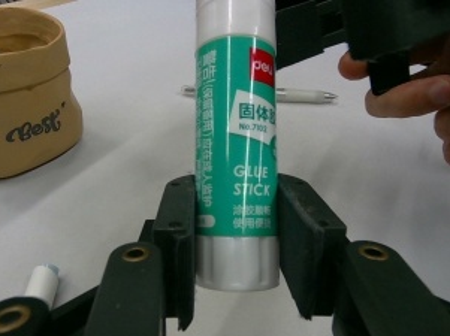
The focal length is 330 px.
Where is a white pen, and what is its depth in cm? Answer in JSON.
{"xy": [287, 94], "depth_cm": 30.6}
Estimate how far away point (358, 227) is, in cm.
20.8
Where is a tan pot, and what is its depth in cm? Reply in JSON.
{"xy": [8, 112], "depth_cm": 17.6}
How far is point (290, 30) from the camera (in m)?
0.14
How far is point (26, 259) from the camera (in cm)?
16.8
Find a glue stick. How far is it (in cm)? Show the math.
Location: (235, 160)
Edges: (196, 145), (275, 145)
Size in the image = 275 − 196 = 79 px
Actual size ≈ 2.0 cm
Depth = focal length × actual size / size in the image = 330 × 2.0 / 79 = 8.4 cm
